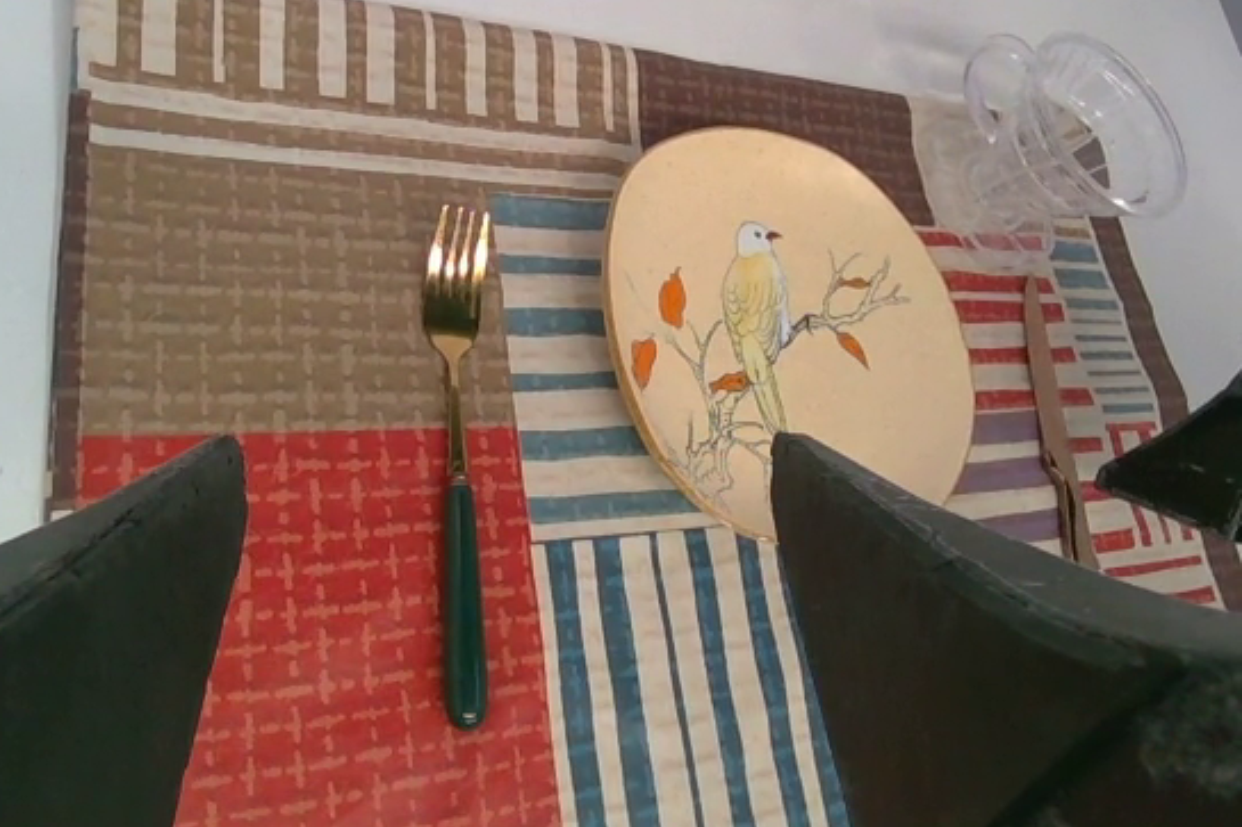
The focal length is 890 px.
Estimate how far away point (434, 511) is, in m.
0.325
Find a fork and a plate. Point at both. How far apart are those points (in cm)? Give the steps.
Fork: pixel (459, 244), depth ≈ 36.3 cm
Plate: pixel (778, 301), depth ≈ 41.4 cm
Difference in the image plane ≈ 14.7 cm
Depth difference = 41.4 - 36.3 = 5.1 cm
Straight-line distance = √(difference in the image plane² + depth difference²) = √(14.7² + 5.1²) = 15.6 cm
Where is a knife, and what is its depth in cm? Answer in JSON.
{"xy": [1056, 452], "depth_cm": 46.3}
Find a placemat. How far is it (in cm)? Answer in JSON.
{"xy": [272, 137], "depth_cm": 34.9}
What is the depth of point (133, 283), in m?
0.310
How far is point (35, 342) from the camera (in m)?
0.292
